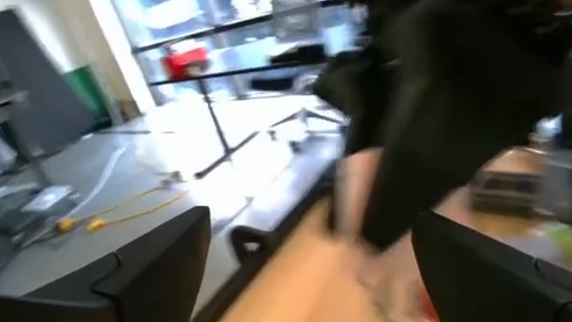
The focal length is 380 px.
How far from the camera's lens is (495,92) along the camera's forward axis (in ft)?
0.409

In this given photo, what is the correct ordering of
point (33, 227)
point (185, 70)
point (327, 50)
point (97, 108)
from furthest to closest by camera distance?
1. point (97, 108)
2. point (33, 227)
3. point (185, 70)
4. point (327, 50)

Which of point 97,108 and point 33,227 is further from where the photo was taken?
point 97,108

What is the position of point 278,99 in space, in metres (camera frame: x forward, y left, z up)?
(3.868, 0.083, 0.633)

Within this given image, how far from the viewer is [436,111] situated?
12.4 centimetres

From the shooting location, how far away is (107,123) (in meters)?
5.026

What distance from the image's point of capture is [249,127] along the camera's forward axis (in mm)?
3538

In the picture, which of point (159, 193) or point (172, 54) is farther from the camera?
point (159, 193)

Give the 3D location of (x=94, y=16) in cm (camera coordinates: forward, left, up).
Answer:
(479.2, 250.3, 188.5)

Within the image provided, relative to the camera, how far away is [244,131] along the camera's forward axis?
3474 millimetres

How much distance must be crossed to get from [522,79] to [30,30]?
5356 mm

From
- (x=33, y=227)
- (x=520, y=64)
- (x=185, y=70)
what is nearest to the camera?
(x=520, y=64)

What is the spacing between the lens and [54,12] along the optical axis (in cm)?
446.3

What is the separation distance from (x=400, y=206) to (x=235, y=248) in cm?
46.5

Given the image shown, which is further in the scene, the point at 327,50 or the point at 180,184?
the point at 180,184

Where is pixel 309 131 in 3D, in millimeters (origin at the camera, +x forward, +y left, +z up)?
(3106, -191, 239)

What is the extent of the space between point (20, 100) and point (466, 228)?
10.703 ft

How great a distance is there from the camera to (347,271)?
0.474m

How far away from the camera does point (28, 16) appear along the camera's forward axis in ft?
14.017

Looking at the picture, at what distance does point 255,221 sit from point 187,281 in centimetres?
212.8

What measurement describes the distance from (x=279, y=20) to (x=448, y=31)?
2.985 m

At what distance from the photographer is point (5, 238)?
2713mm

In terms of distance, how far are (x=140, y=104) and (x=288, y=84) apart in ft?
10.551
